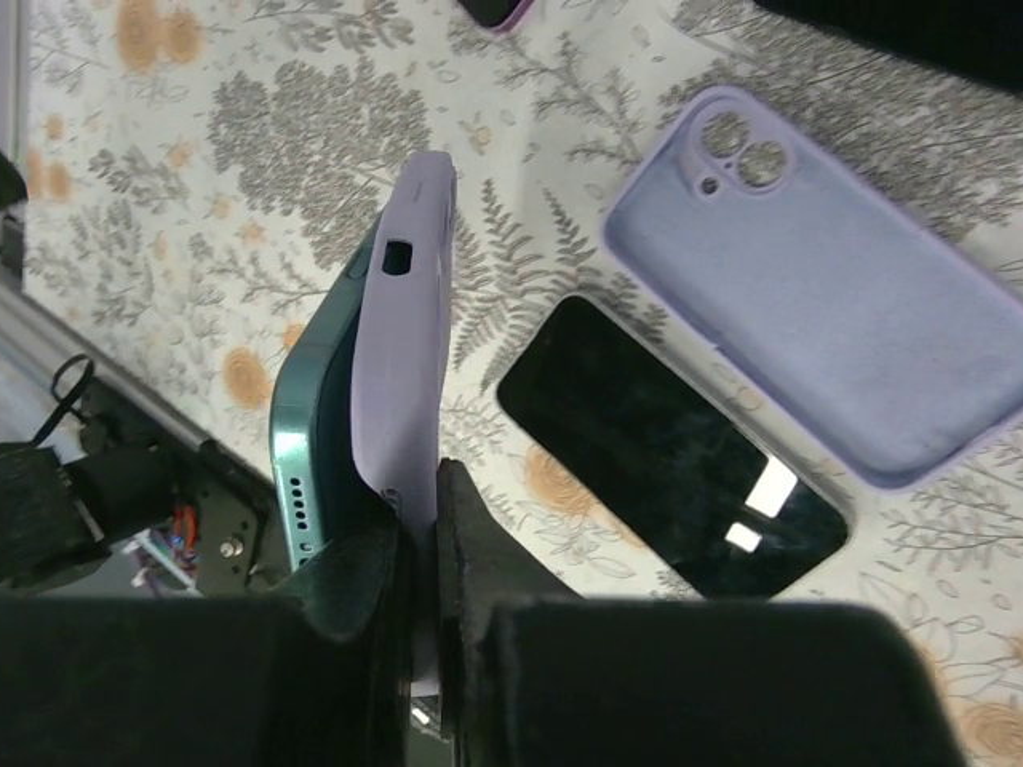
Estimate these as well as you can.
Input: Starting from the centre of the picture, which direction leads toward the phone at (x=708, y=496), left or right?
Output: right
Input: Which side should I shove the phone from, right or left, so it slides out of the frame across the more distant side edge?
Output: right
